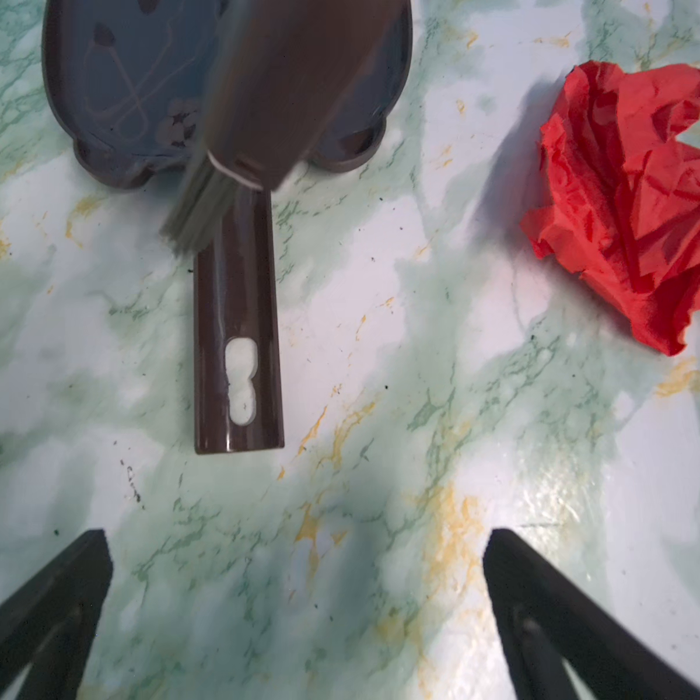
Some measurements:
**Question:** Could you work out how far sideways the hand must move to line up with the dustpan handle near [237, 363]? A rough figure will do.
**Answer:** left 20 mm

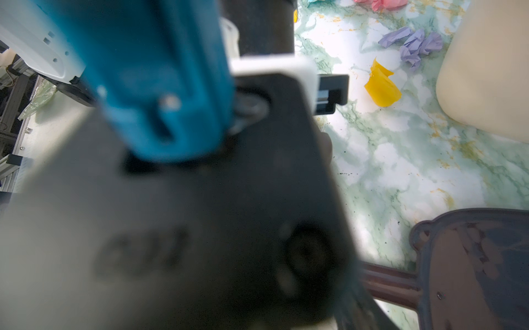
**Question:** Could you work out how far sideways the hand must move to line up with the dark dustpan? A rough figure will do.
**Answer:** right 185 mm

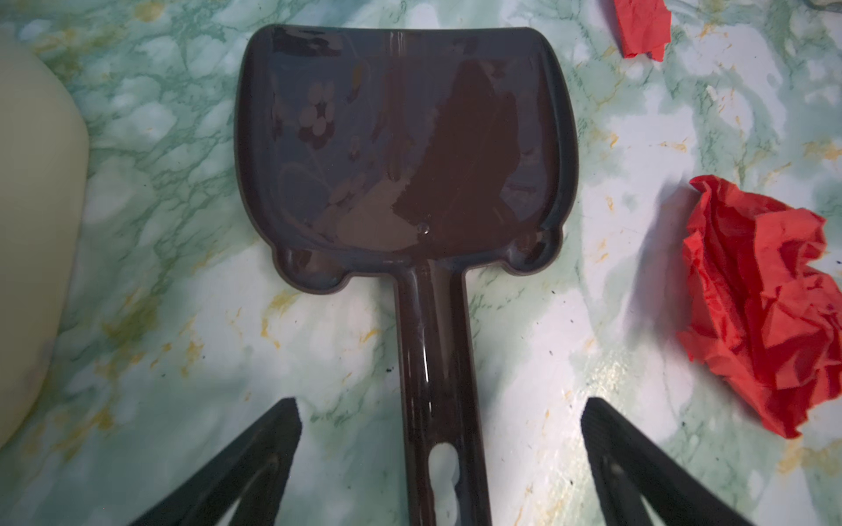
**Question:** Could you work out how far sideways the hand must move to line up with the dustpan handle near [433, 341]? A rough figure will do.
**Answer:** left 1 mm

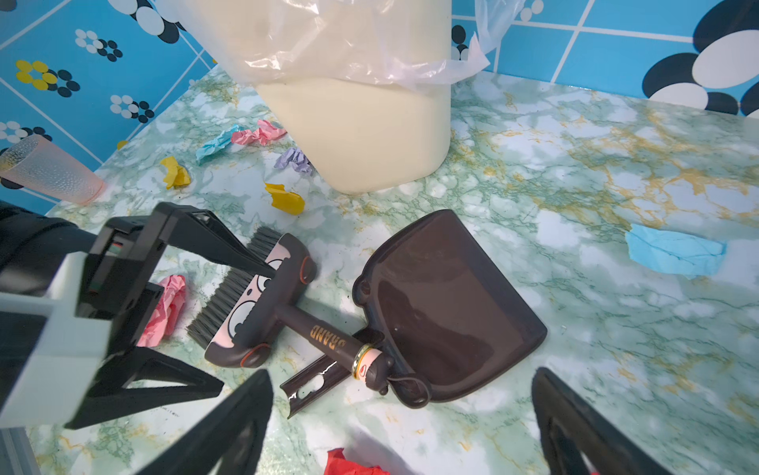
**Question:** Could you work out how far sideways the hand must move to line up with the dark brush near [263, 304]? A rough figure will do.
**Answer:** left 151 mm

